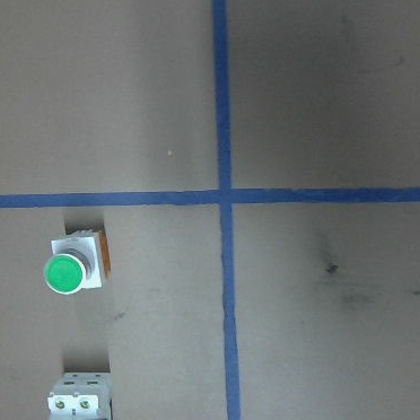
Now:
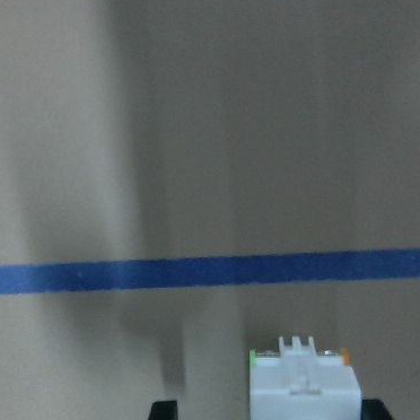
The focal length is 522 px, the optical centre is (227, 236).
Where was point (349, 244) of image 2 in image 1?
[104, 189]
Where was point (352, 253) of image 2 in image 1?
[106, 193]
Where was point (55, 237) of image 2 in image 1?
out of view
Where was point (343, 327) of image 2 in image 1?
[104, 227]
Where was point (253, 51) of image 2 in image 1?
[59, 106]
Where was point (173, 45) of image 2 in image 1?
[26, 103]
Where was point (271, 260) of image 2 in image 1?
[70, 195]
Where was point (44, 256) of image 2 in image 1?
out of view
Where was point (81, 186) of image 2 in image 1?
out of view
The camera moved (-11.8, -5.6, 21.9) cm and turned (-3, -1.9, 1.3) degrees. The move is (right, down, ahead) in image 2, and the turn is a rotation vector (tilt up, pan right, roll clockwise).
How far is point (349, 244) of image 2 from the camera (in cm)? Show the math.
Match in image 1: (104, 189)
Lens distortion: small
With the camera's turn undone = (104, 189) rotated by (3, 1.9, -1.3) degrees = (120, 164)
Disparity in x = 120 − 349 = -229 px
Pixels from centre = 120 − 227 = -107 px
Depth = (focal length × move right − pixels from centre × move ahead) / disparity = (522 × (-11.8) − (-107) × 21.9) / (-229) = (-6159.6 − (-2343.3)) / (-229) = -3816.3 / (-229) = 16.7 cm
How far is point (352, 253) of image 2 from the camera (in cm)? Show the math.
Match in image 1: (106, 193)
Lens distortion: small
With the camera's turn undone = (106, 193) rotated by (3, 1.9, -1.3) degrees = (122, 168)
Disparity in x = 122 − 352 = -230 px
Pixels from centre = 122 − 227 = -105 px
Depth = (focal length × move right − pixels from centre × move ahead) / disparity = (522 × (-11.8) − (-105) × 21.9) / (-230) = (-6159.6 − (-2299.5)) / (-230) = -3860.1 / (-230) = 16.8 cm
